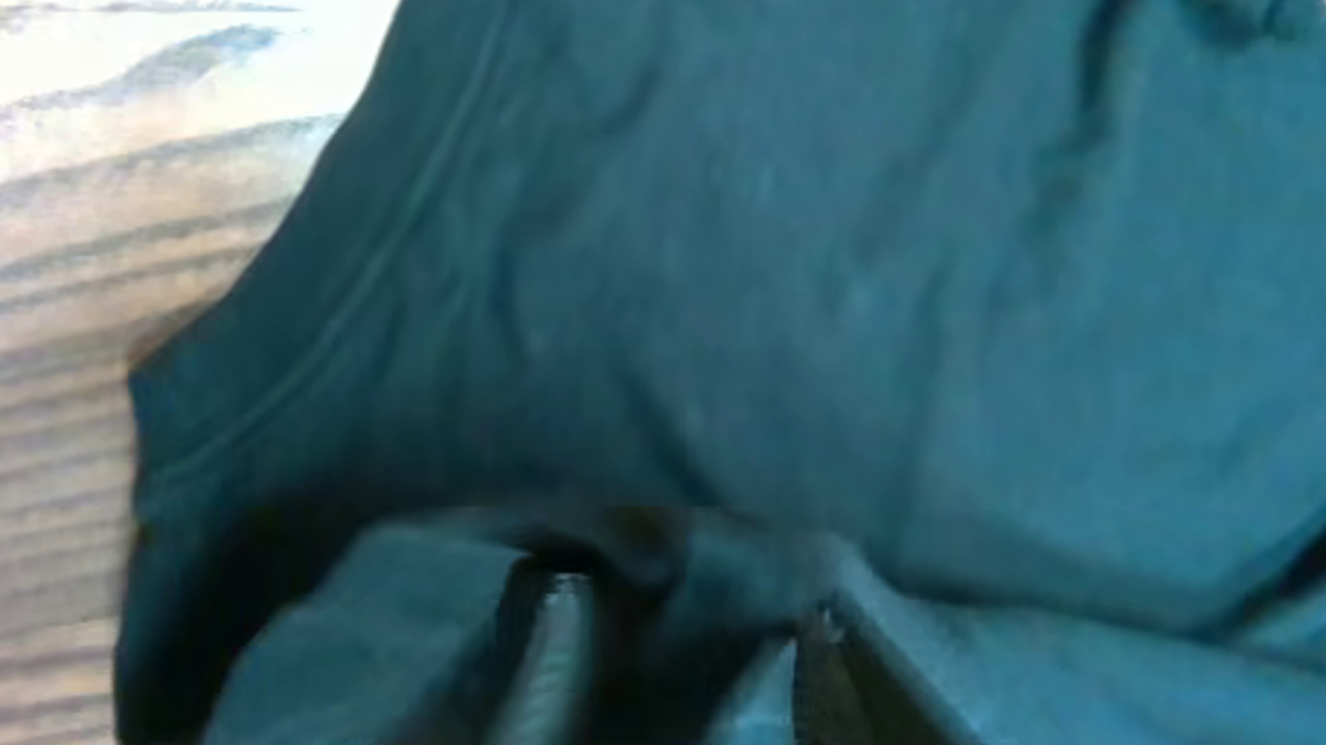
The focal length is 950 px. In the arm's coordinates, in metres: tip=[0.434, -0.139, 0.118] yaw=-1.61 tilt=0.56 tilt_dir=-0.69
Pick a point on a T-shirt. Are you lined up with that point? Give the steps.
T-shirt: at (897, 286)
Spot straight below the gripper: (489, 426)
Offset right in the picture: about 0.104 m
Offset up in the picture: about 0.032 m
Picture right, in the arm's axes = (cos(yaw), sin(yaw)) = (cos(-1.61), sin(-1.61)) = (-0.039, -0.999)
Picture up, in the arm's axes = (-sin(yaw), cos(yaw)) = (0.999, -0.039)
Move = offset right * picture right + offset up * picture up = 0.104 * (-0.039, -0.999) + 0.032 * (0.999, -0.039) = (0.028, -0.105) m
Target = tip + move = (0.434, -0.139) + (0.028, -0.105) = (0.462, -0.244) m
Length of the move = sqrt(0.028^2 + (-0.105)^2) = 0.109 m
Lined up (within 0.02 m)? 0.109 >= 0.02, so no
